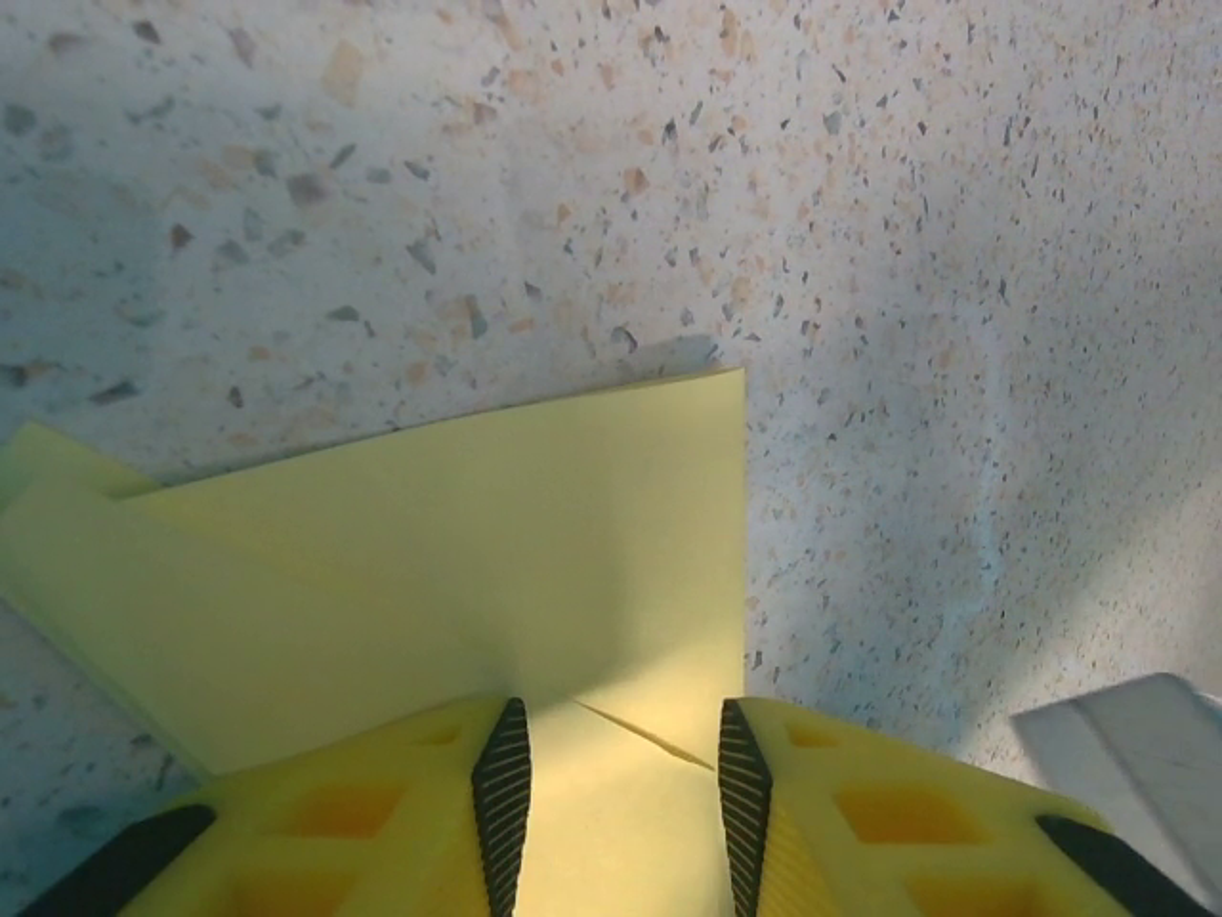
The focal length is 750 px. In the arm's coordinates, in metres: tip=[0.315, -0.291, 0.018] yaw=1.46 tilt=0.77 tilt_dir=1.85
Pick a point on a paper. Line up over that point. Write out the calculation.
Paper: at (541, 553)
Spot straight below the gripper: (573, 700)
Offset right in the picture ≈ -0.004 m
Offset up in the picture ≈ 0.022 m
Picture right, in the arm's axes = (cos(yaw), sin(yaw)) = (cos(1.46), sin(1.46)) = (0.111, 0.994)
Picture up, in the arm's axes = (-sin(yaw), cos(yaw)) = (-0.994, 0.111)
Move = offset right × picture right + offset up × picture up = -0.004 × (0.111, 0.994) + 0.022 × (-0.994, 0.111) = (-0.022, -0.002) m
Target = tip + move = (0.315, -0.291) + (-0.022, -0.002) = (0.293, -0.293) m
Distance to move = √((-0.022)² + (-0.002)²) = 0.022 m
Lined up before moving (within 0.02 m)? 0.022 ≥ 0.02, so no
